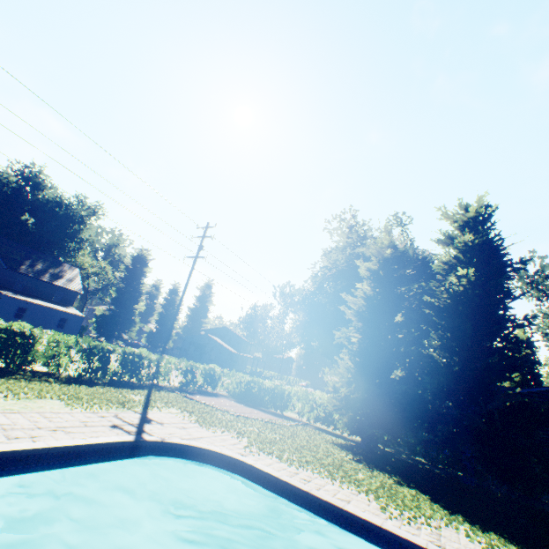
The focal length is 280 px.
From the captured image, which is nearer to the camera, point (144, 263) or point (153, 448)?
point (153, 448)

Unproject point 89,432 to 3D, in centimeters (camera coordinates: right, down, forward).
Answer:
(-464, 397, 701)

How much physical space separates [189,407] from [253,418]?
333 centimetres

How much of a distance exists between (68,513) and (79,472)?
79 centimetres

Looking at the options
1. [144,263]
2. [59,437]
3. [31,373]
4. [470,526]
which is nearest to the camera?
[59,437]

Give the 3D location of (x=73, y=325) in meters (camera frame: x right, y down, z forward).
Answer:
(-29.22, 7.51, 40.72)

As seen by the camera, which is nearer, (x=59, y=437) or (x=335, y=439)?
(x=59, y=437)

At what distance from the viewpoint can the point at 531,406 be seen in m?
11.6

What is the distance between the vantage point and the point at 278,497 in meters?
7.04

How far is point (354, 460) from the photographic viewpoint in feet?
36.7

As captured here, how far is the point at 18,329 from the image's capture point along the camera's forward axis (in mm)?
10913

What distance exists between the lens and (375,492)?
795 centimetres

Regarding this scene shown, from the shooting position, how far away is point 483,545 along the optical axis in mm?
6311

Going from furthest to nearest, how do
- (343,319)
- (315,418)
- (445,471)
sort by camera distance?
(343,319) → (315,418) → (445,471)

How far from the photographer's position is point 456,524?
7016 mm

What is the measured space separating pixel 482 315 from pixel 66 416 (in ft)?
53.5

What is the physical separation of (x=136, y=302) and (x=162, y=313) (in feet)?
60.9

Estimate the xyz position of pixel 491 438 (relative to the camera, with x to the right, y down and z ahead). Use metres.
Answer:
(8.31, 6.31, 10.85)

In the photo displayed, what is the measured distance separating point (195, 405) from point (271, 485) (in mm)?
7372

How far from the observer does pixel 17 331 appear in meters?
11.1

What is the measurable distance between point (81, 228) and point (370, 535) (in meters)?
69.7

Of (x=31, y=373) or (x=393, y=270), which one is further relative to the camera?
(x=393, y=270)

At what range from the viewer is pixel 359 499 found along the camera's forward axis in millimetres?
7199
